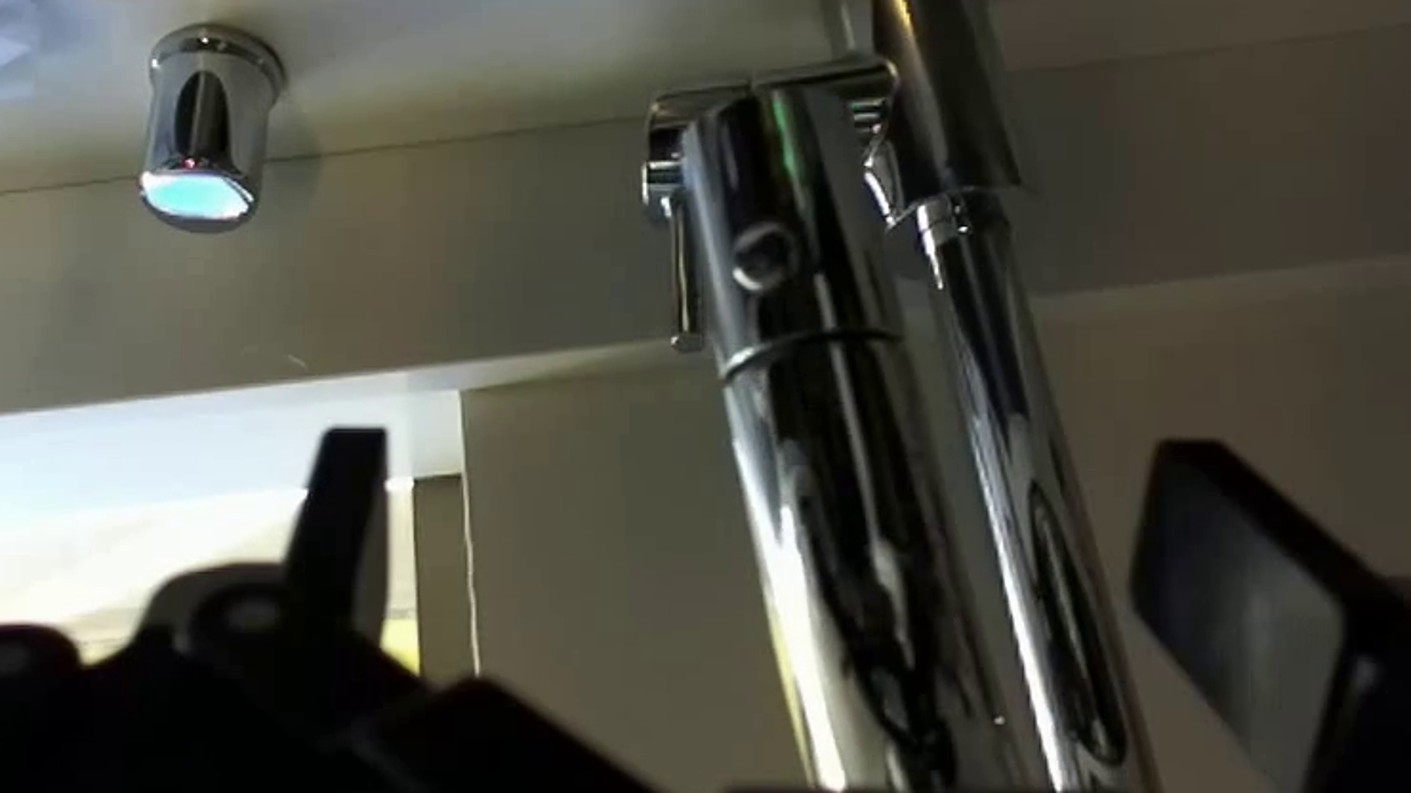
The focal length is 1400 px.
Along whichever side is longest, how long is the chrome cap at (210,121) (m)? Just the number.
0.073
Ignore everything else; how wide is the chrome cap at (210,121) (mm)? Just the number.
40
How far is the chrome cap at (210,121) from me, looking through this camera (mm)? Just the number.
478
